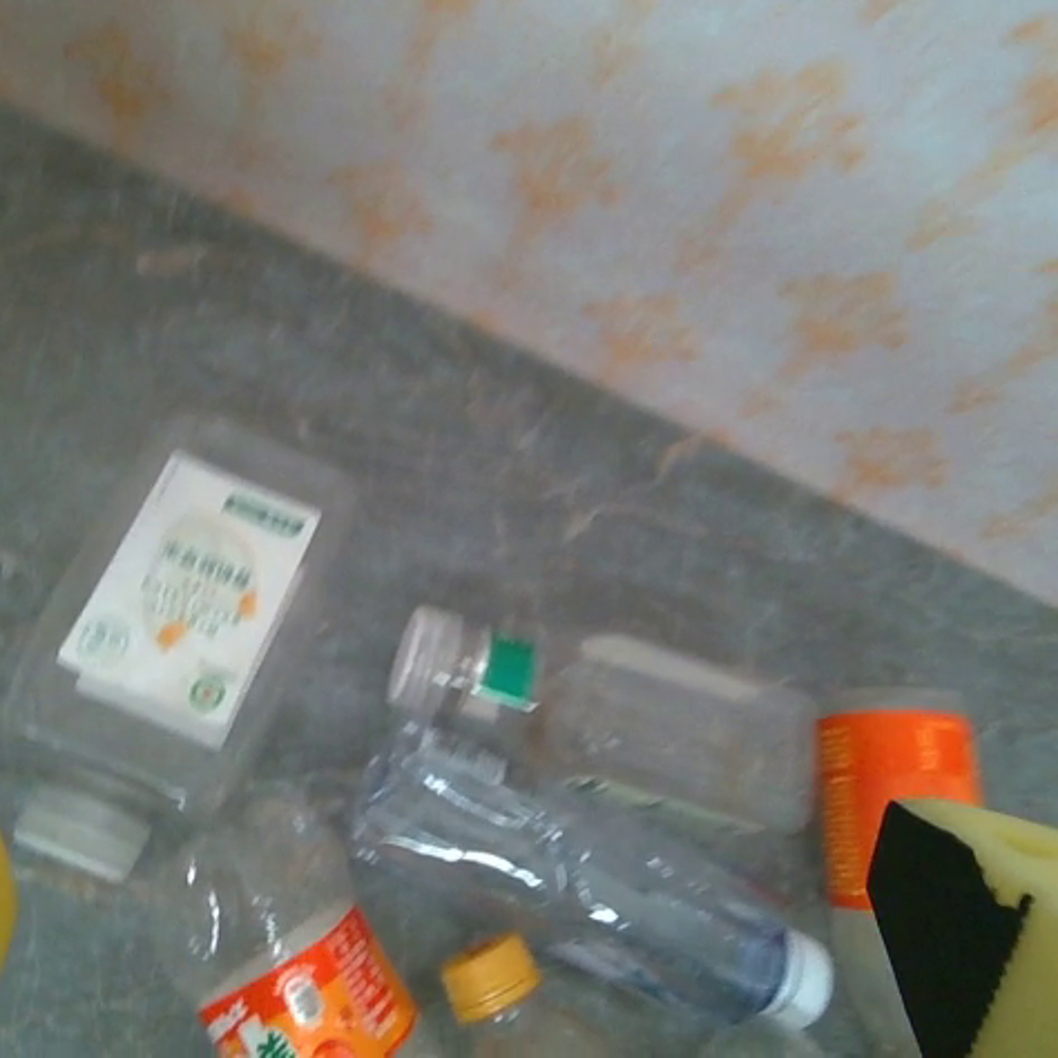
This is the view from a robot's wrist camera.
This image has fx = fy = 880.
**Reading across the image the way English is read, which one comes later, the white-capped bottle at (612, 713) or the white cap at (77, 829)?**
The white-capped bottle

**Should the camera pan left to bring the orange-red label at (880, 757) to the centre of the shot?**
No

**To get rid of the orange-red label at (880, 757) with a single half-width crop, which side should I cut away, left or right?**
Right

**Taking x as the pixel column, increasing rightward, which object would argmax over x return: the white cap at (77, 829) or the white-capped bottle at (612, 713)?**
The white-capped bottle

